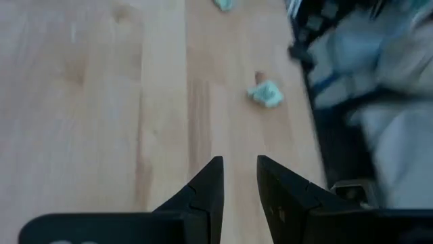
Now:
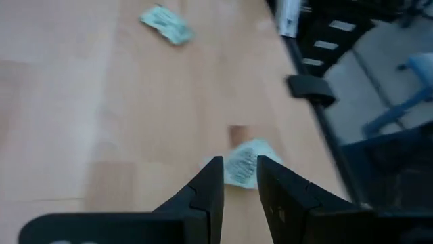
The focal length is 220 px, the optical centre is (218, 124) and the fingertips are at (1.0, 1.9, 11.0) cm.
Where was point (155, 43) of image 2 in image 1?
[211, 7]
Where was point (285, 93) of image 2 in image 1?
[286, 58]
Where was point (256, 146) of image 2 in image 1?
[270, 84]
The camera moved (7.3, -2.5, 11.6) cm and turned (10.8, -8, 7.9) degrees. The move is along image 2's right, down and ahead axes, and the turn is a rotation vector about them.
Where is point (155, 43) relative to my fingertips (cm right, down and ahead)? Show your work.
Match in image 1: (211, 7)
Lens distortion: small
Without the rotation = (211, 7) rotated by (-10.8, 8, -7.9) degrees = (229, 56)
Parallax in x = 229 - 155 = 74 px
Pixels from centre = 229 - 218 = 11 px
Depth = (focal length · move right - pixels from centre · move ahead) / parallax = (220 · 7.3 - 11 · 11.6) / 74 = (1606 - 127.6) / 74 = 1478.4 / 74 = 20.0 cm
Right of the camera = (x - centre x) · depth / focal length = (155 - 218) · 20.0 / 220 = -5.7 cm
Down from the camera = (y - centre y) · depth / focal length = (43 - 124) · 20.0 / 220 = -7.4 cm
Offset = (right, down, depth) - fingertips = (-5.7, -7.4, 20.0) - (1.0, 1.9, 11.0) = (-6.7, -9.3, 9.0) cm
Would the fingertips close on that exact spot? no
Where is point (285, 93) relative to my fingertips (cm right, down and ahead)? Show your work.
Match in image 1: (286, 58)
Lens distortion: small
Without the rotation = (286, 58) rotated by (-10.8, 8, -7.9) degrees = (310, 88)
Parallax in x = 310 - 285 = 25 px
Pixels from centre = 310 - 218 = 92 px
Depth = (focal length · move right - pixels from centre · move ahead) / parallax = (220 · 7.3 - 92 · 11.6) / 25 = (1606 - 1067.2) / 25 = 538.8 / 25 = 21.6 cm
Right of the camera = (x - centre x) · depth / focal length = (285 - 218) · 21.6 / 220 = 6.6 cm
Down from the camera = (y - centre y) · depth / focal length = (93 - 124) · 21.6 / 220 = -3.0 cm
Offset = (right, down, depth) - fingertips = (6.6, -3.0, 21.6) - (1.0, 1.9, 11.0) = (5.6, -4.9, 10.6) cm
Would the fingertips close on that exact spot? no
